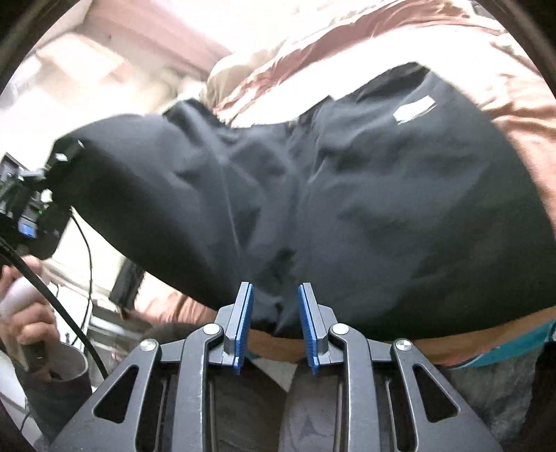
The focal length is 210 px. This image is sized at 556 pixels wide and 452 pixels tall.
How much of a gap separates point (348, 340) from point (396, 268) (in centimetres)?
7.9

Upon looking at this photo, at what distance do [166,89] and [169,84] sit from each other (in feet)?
0.18

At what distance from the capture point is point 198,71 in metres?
1.24

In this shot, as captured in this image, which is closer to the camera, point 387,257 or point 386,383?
point 386,383

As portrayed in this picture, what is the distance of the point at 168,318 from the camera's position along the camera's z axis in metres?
0.42

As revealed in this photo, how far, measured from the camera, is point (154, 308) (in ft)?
1.63

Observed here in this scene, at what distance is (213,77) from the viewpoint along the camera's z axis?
3.169 feet

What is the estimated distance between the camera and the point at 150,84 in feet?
3.90

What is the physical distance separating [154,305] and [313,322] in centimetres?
56.2

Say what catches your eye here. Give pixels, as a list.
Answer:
- white label (415, 108)

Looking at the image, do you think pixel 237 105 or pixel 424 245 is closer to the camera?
pixel 424 245

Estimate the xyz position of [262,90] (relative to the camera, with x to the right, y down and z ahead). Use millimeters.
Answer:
(-58, -610, 764)

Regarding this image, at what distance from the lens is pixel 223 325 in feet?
0.26

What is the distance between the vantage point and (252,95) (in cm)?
80.8

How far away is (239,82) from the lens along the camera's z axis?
936 millimetres

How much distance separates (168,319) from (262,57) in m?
1.21

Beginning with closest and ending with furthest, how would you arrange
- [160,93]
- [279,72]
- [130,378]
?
1. [130,378]
2. [279,72]
3. [160,93]

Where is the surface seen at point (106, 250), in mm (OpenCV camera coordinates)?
(-872, 69, 866)
